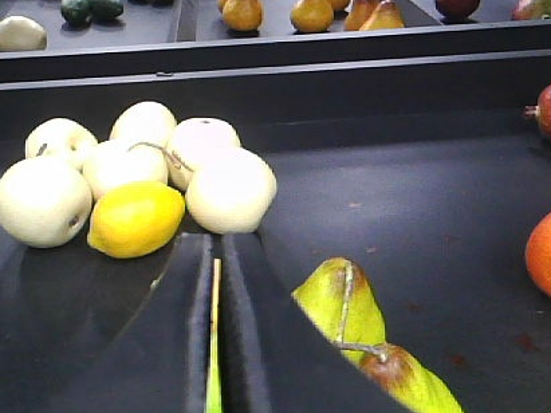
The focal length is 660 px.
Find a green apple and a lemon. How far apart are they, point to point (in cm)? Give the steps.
Green apple: at (43, 197), depth ≈ 58.9 cm
Lemon: at (136, 219), depth ≈ 57.7 cm
Offset in the image plane ≈ 8.5 cm
Depth offset = 58.9 - 57.7 = 1.2 cm
Total distance = √(offset in the image plane² + depth offset²) = √(8.5² + 1.2²) = 8.6 cm
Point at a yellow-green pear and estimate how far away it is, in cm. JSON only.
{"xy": [338, 298], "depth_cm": 42.7}
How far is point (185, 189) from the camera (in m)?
0.667
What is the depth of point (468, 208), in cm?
65.7
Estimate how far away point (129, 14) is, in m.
1.378
